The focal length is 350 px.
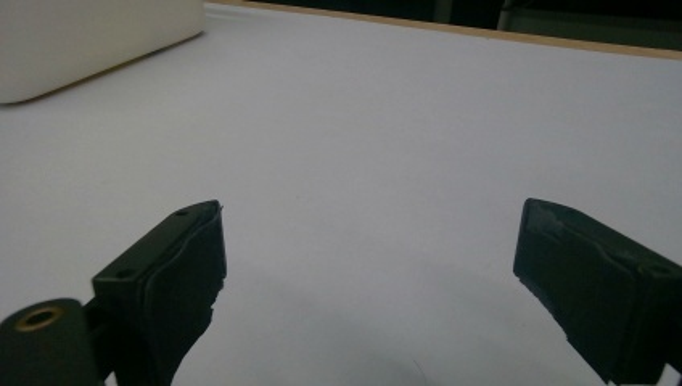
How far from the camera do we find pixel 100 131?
258mm

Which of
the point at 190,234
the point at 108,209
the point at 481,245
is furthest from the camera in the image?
the point at 108,209

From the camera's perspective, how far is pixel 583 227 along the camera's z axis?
7.7 centimetres

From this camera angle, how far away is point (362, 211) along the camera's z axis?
18.5 cm

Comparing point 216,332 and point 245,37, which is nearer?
point 216,332

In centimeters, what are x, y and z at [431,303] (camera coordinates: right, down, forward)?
(3.8, 4.6, 14.4)

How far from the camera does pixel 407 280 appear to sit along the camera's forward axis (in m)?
0.15

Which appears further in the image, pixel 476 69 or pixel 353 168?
pixel 476 69

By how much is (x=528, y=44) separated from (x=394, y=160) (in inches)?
10.20

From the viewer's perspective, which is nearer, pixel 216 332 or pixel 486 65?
pixel 216 332

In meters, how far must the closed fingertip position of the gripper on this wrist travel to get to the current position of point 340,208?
0.08

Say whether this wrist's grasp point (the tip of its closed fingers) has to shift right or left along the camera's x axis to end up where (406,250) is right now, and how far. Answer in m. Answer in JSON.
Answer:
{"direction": "right", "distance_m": 0.022}

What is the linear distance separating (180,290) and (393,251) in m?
0.11

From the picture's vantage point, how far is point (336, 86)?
11.91 inches

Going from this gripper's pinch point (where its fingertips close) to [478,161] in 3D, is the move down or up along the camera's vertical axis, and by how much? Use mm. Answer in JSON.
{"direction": "up", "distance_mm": 26}

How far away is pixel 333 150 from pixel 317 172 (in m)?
0.03

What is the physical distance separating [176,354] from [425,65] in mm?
322

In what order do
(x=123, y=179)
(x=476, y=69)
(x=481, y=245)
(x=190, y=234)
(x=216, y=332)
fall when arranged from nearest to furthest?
(x=190, y=234)
(x=216, y=332)
(x=481, y=245)
(x=123, y=179)
(x=476, y=69)

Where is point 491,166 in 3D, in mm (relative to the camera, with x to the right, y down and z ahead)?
(91, -16, 211)

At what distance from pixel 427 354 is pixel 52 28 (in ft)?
1.21

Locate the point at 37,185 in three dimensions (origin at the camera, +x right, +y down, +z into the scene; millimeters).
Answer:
(-184, -4, 211)

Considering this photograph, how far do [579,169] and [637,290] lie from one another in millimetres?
171

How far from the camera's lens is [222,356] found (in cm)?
13.0

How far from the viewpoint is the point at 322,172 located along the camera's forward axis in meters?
0.21

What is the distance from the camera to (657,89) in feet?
0.92

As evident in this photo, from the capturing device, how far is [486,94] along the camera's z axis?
0.28 m

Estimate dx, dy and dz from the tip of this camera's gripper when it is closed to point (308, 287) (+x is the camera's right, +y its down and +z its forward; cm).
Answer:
(-2.3, 3.4, 3.9)
